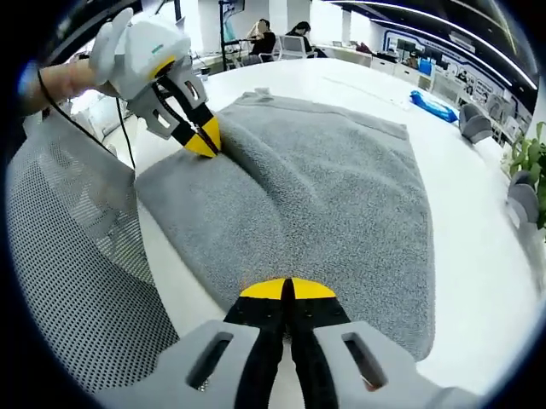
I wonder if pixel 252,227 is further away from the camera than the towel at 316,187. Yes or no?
no
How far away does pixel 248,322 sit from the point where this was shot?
around 6.1 centimeters
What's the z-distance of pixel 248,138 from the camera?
around 20.5 centimeters
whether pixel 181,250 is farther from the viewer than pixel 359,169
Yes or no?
no
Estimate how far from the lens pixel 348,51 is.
around 216.6 centimeters
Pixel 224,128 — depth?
around 21.4 centimeters
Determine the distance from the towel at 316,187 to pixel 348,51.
around 338.9 centimeters
